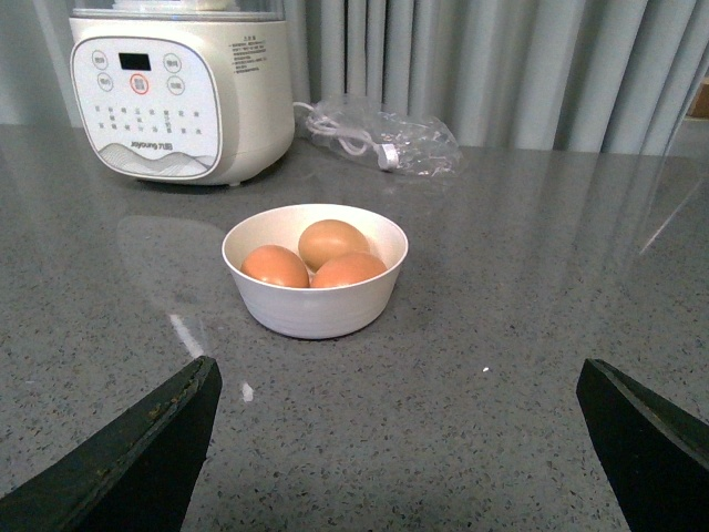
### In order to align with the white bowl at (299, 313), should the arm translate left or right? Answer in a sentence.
Relative to the end effector, the white bowl falls on the left.

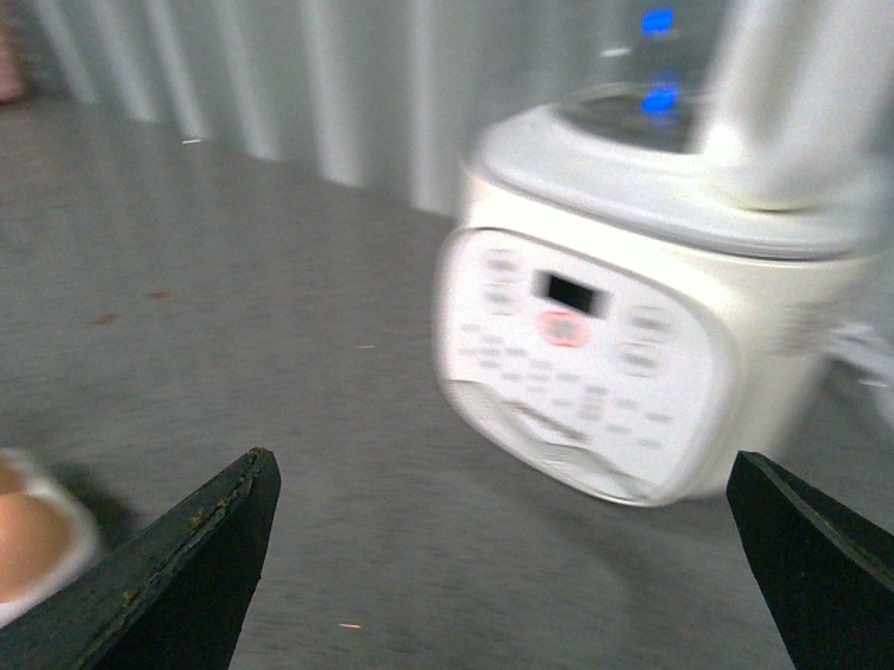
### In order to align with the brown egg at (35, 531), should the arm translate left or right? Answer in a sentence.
Relative to the end effector, the brown egg at (35, 531) falls on the left.

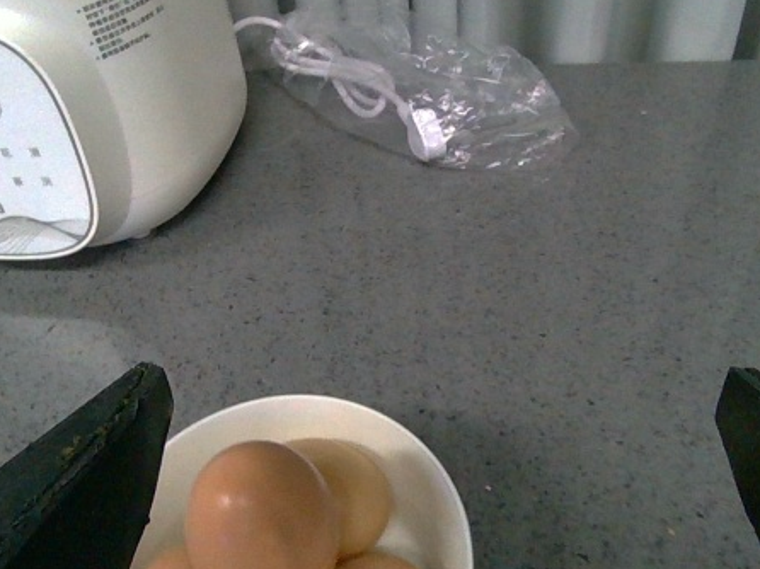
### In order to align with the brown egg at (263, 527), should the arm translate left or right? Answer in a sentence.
Relative to the end effector, the brown egg at (263, 527) falls on the left.

